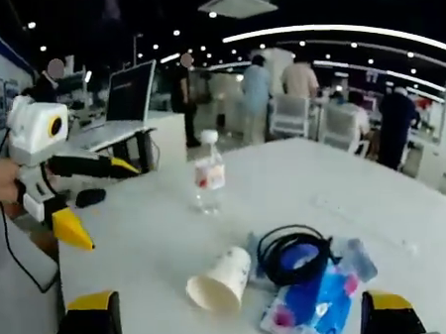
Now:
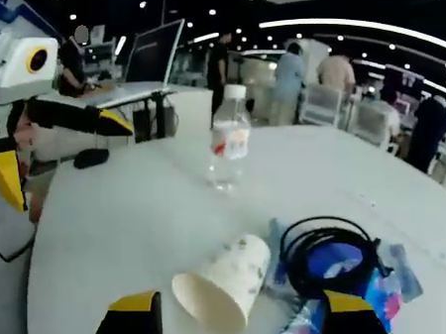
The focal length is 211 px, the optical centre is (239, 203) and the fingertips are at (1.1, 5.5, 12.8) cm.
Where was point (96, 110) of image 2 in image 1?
[108, 160]
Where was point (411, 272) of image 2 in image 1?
[368, 258]
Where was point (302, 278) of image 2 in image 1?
[278, 272]
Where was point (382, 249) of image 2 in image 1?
[336, 244]
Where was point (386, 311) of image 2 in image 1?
[345, 289]
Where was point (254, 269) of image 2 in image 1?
[240, 270]
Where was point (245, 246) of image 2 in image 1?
[232, 254]
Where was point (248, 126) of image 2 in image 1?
[223, 161]
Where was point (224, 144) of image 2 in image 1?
[206, 179]
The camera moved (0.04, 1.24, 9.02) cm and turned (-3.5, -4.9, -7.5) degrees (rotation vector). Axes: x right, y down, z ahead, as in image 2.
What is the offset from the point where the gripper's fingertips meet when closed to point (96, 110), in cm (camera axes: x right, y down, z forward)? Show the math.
Match in image 1: (108, 160)
Lens distortion: too large to triangulate
Estimated depth ~ 17.4 cm
Right of the camera ~ -15.5 cm
Down from the camera ~ -10.1 cm
Offset = (right, down, depth) - fingertips = (-15.5, -10.1, 17.4) - (1.1, 5.5, 12.8) = (-16.6, -15.6, 4.6) cm
Between the fingers? no
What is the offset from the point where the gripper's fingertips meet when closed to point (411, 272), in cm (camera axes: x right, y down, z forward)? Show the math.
Match in image 1: (368, 258)
Lens distortion: too large to triangulate
Estimated depth ~ 19.8 cm
Right of the camera ~ 22.9 cm
Down from the camera ~ 9.1 cm
Offset = (right, down, depth) - fingertips = (22.9, 9.1, 19.8) - (1.1, 5.5, 12.8) = (21.8, 3.6, 7.0) cm
Between the fingers? no
